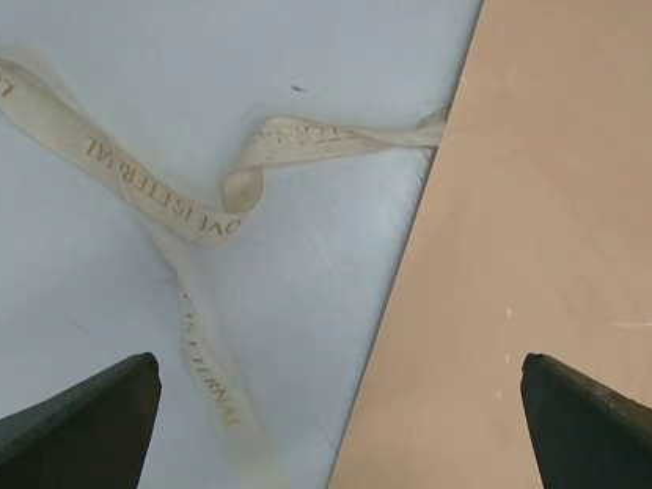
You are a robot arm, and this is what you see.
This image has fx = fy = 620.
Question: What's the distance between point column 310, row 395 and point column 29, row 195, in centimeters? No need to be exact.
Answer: 19 cm.

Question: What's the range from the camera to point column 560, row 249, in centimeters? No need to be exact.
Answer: 33 cm.

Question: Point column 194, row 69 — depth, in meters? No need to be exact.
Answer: 0.34 m.

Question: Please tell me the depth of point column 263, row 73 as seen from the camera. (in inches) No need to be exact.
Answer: 13 in.

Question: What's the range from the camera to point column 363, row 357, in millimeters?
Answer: 346 mm.

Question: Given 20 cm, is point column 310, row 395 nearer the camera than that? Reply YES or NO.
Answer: NO.

